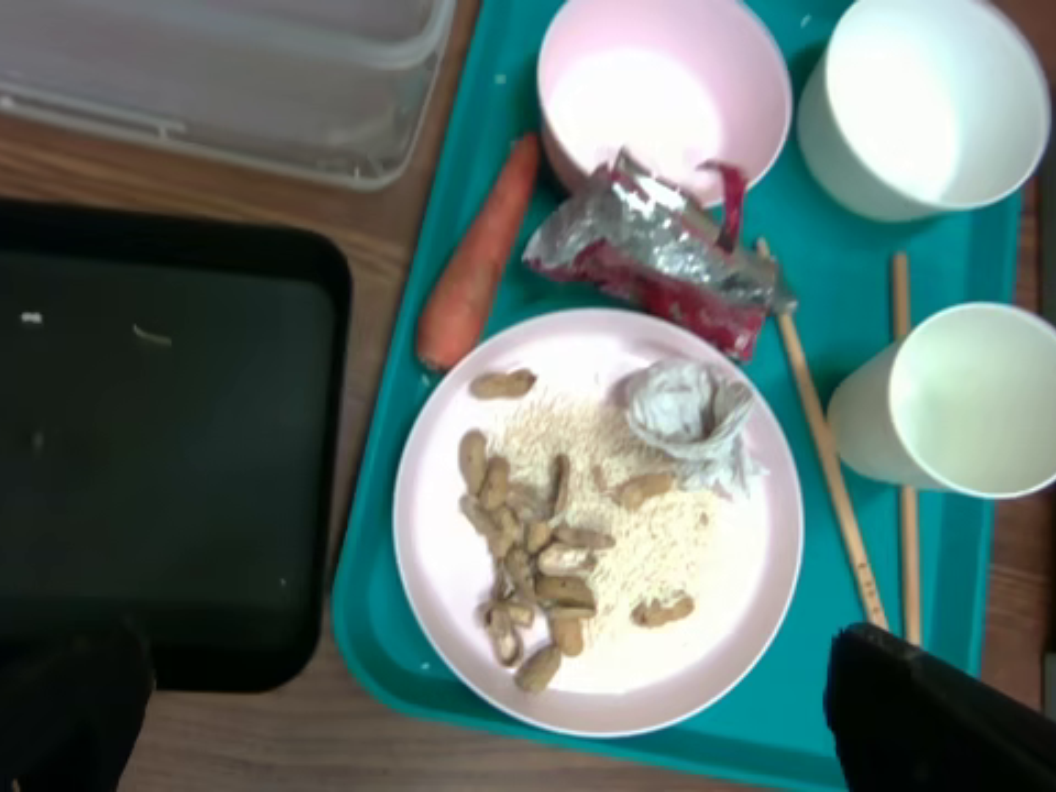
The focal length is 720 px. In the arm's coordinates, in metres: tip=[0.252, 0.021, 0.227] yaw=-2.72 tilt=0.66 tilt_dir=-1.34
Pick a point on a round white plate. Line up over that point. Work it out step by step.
Round white plate: at (599, 344)
Going straight down, the gripper lands at: (411, 568)
Gap right in the image ≈ 0.084 m
Gap up in the image ≈ 0.102 m
Image right, in the arm's axes = (cos(yaw), sin(yaw)) = (cos(-2.72), sin(-2.72)) = (-0.912, -0.409)
Image up, in the arm's axes = (-sin(yaw), cos(yaw)) = (0.409, -0.912)
Move = gap right × image right + gap up × image up = 0.084 × (-0.912, -0.409) + 0.102 × (0.409, -0.912) = (-0.035, -0.127) m
Goal = tip + move = (0.252, 0.021) + (-0.035, -0.127) = (0.217, -0.106) m
Length of the move = √((-0.035)² + (-0.127)²) = 0.132 m
Already lined up (within 0.02 m)? 0.132 ≥ 0.02, so no
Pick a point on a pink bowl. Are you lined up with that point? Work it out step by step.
Pink bowl: at (661, 69)
Going straight down, the gripper lands at: (411, 568)
Gap right in the image ≈ 0.116 m
Gap up in the image ≈ 0.244 m
Image right, in the arm's axes = (cos(yaw), sin(yaw)) = (cos(-2.72), sin(-2.72)) = (-0.912, -0.409)
Image up, in the arm's axes = (-sin(yaw), cos(yaw)) = (0.409, -0.912)
Move = gap right × image right + gap up × image up = 0.116 × (-0.912, -0.409) + 0.244 × (0.409, -0.912) = (-0.006, -0.270) m
Goal = tip + move = (0.252, 0.021) + (-0.006, -0.270) = (0.246, -0.249) m
Length of the move = √((-0.006)² + (-0.270)²) = 0.270 m
Lined up (within 0.02 m)? 0.270 ≥ 0.02, so no
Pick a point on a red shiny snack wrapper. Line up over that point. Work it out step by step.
Red shiny snack wrapper: at (632, 240)
Going straight down, the gripper lands at: (411, 568)
Gap right in the image ≈ 0.085 m
Gap up in the image ≈ 0.135 m
Image right, in the arm's axes = (cos(yaw), sin(yaw)) = (cos(-2.72), sin(-2.72)) = (-0.912, -0.409)
Image up, in the arm's axes = (-sin(yaw), cos(yaw)) = (0.409, -0.912)
Move = gap right × image right + gap up × image up = 0.085 × (-0.912, -0.409) + 0.135 × (0.409, -0.912) = (-0.022, -0.158) m
Goal = tip + move = (0.252, 0.021) + (-0.022, -0.158) = (0.230, -0.137) m
Length of the move = √((-0.022)² + (-0.158)²) = 0.160 m
Already lined up (within 0.02 m)? 0.160 ≥ 0.02, so no
